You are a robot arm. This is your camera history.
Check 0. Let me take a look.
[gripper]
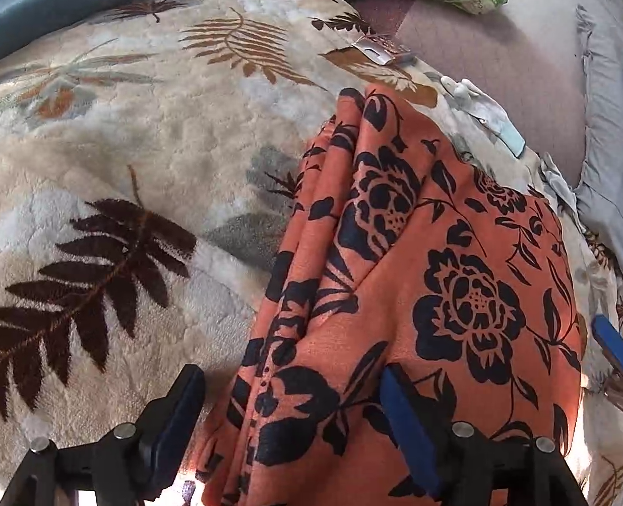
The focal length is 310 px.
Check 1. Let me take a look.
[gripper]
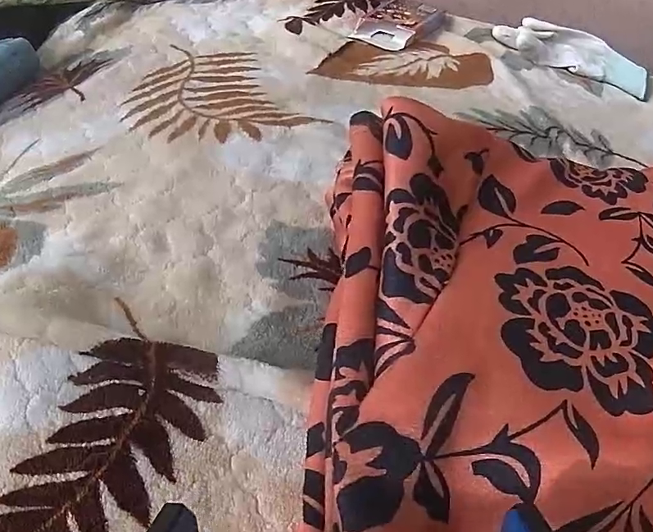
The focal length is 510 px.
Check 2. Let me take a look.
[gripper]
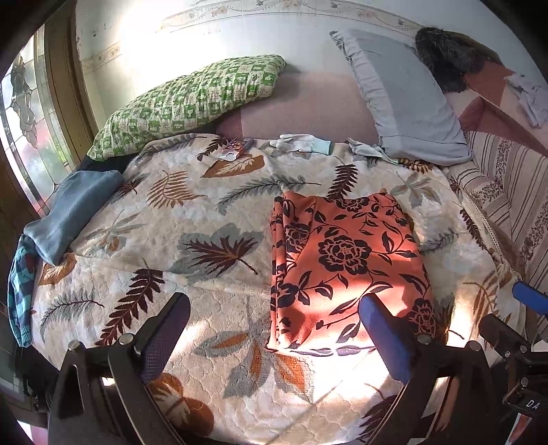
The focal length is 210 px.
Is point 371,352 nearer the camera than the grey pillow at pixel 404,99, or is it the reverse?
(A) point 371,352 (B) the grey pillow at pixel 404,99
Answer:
(A)
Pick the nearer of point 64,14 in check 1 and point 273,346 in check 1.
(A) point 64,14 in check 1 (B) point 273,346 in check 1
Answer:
(B)
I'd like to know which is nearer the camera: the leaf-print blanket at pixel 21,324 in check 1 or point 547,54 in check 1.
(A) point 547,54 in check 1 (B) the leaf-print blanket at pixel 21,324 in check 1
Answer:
(B)
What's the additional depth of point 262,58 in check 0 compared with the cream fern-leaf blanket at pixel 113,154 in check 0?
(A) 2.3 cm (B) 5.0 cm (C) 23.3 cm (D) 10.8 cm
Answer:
(D)
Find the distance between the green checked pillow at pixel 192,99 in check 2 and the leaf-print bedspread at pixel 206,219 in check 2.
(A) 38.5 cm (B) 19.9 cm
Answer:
(A)
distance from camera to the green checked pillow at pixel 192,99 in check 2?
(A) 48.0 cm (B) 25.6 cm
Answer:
(A)
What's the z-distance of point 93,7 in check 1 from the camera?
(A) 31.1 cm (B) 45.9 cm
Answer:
(B)
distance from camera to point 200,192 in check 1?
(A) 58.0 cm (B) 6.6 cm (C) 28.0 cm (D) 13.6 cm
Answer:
(C)
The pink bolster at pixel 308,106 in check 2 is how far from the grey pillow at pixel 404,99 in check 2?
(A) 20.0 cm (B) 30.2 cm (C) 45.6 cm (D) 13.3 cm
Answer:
(B)
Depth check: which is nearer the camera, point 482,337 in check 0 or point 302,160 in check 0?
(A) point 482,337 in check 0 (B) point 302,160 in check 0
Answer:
(A)
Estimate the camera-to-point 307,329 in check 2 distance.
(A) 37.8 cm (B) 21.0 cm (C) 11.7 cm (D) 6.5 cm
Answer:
(B)
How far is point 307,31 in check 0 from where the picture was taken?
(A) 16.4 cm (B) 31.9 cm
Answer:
(B)
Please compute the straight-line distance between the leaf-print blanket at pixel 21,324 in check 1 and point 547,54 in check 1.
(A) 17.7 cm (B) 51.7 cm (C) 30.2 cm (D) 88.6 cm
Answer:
(B)
